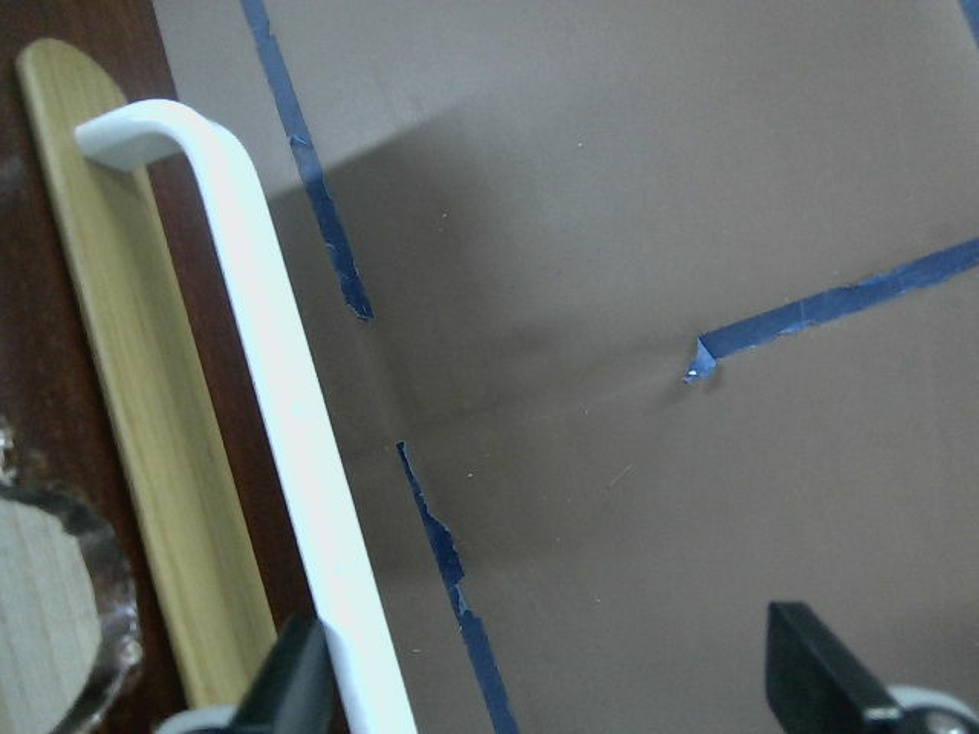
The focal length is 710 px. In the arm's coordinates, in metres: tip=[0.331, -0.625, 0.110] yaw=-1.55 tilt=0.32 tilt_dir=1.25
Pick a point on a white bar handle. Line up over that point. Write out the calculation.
White bar handle: pixel (138, 133)
Spot straight below the gripper: (613, 527)
Error right in the picture ≈ -0.085 m
Error up in the picture ≈ 0.113 m
Picture right, in the arm's axes = (cos(yaw), sin(yaw)) = (cos(-1.55), sin(-1.55)) = (0.021, -1.000)
Picture up, in the arm's axes = (-sin(yaw), cos(yaw)) = (1.000, 0.021)
Move = error right × picture right + error up × picture up = -0.085 × (0.021, -1.000) + 0.113 × (1.000, 0.021) = (0.111, 0.087) m
Target = tip + move = (0.331, -0.625) + (0.111, 0.087) = (0.442, -0.538) m
Length of the move = √(0.111² + 0.087²) = 0.141 m
Already lined up (within 0.02 m)? 0.141 ≥ 0.02, so no
